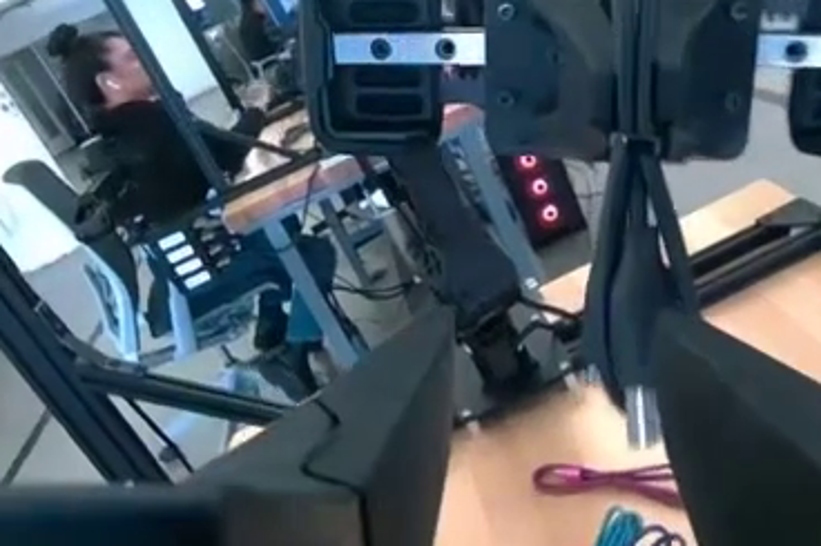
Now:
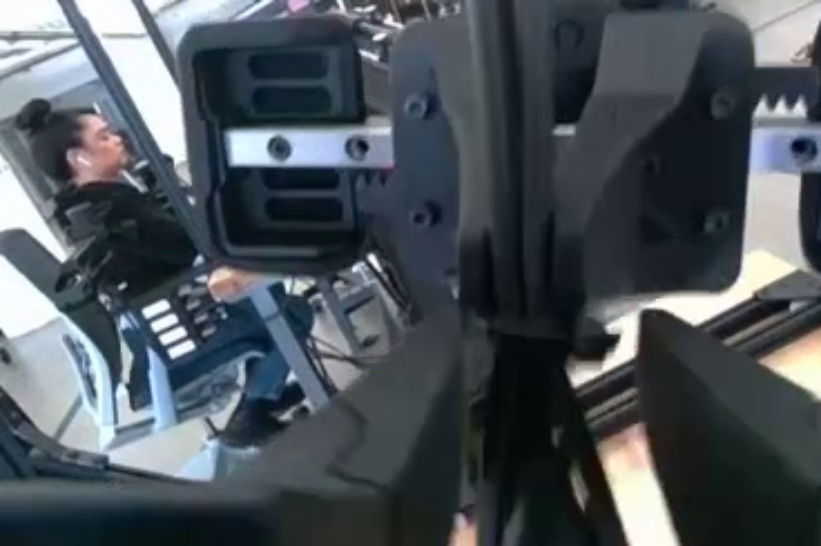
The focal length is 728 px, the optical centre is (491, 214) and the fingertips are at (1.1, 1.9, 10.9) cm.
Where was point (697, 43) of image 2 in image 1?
out of view
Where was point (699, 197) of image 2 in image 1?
[722, 81]
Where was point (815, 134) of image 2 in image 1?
[804, 40]
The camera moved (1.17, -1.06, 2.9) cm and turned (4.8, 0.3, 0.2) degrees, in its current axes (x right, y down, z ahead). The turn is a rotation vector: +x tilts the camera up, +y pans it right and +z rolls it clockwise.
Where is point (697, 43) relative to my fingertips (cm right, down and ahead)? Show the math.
Match in image 1: out of view, so can't triangulate
Estimated depth ≈ 14.2 cm
Right of the camera = (x - centre x) * depth / focal length = (697 - 491) * 14.2 / 728 = 4.0 cm
Down from the camera = (y - centre y) * depth / focal length = (43 - 214) * 14.2 / 728 = -3.3 cm
Offset = (right, down, depth) - fingertips = (4.0, -3.3, 14.2) - (1.1, 1.9, 10.9) = (2.9, -5.2, 3.3) cm
Between the fingers? no
